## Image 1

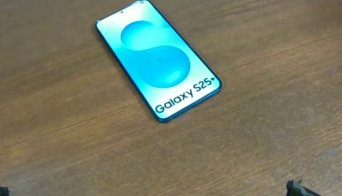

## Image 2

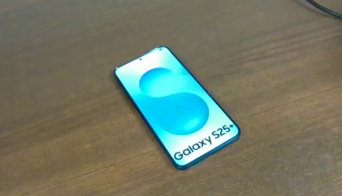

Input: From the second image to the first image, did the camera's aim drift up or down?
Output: down
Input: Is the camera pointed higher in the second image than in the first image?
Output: yes
